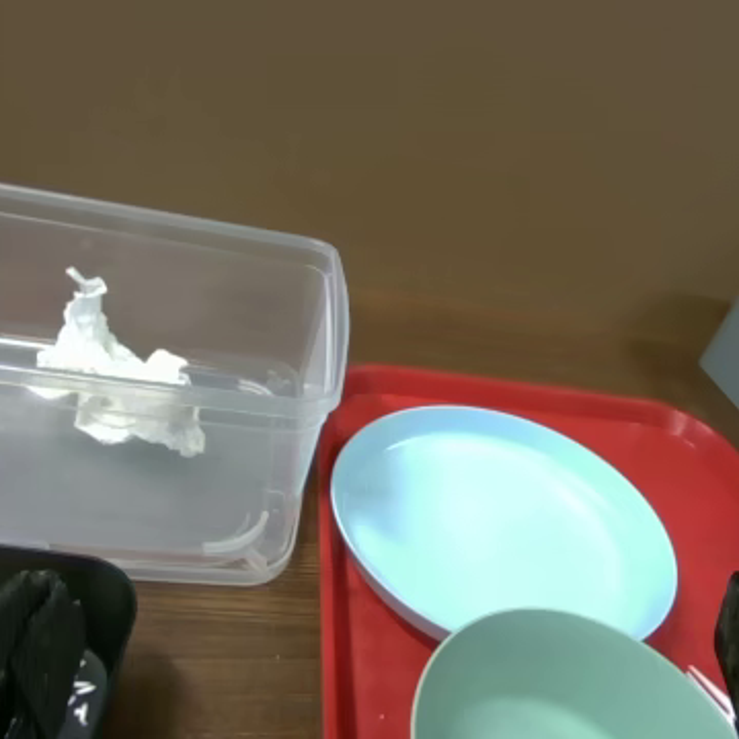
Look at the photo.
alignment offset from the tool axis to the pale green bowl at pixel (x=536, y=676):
Right 5.6 centimeters / down 15.6 centimeters.
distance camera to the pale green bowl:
26.8 centimeters.
